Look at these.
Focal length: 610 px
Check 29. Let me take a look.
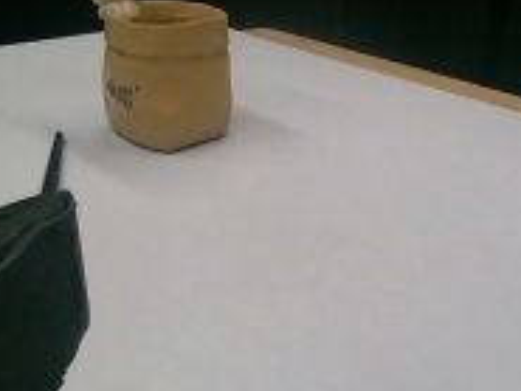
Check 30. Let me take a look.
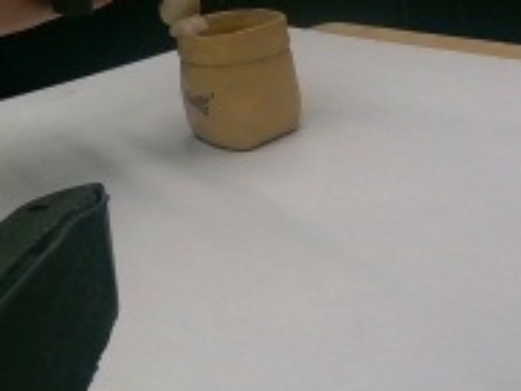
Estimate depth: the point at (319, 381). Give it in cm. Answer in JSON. {"answer_cm": 21.1}
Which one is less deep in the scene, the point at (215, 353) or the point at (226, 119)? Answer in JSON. {"answer": "point at (215, 353)"}
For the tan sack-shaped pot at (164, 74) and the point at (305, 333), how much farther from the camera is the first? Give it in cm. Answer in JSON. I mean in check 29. {"answer_cm": 12.7}
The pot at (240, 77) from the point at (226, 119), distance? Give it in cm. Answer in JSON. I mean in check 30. {"answer_cm": 3.0}
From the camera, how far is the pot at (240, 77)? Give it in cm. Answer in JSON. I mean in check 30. {"answer_cm": 38.1}
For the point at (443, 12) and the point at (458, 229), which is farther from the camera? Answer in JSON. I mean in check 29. {"answer": "point at (443, 12)"}
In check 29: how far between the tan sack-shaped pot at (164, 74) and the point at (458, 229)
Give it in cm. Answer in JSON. {"answer_cm": 18.5}
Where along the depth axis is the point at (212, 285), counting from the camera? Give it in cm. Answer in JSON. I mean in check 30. {"answer_cm": 27.4}
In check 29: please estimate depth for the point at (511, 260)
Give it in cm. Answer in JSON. {"answer_cm": 26.9}
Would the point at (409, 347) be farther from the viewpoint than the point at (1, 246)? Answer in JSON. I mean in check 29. {"answer": true}
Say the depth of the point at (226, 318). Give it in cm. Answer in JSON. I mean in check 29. {"answer_cm": 23.7}
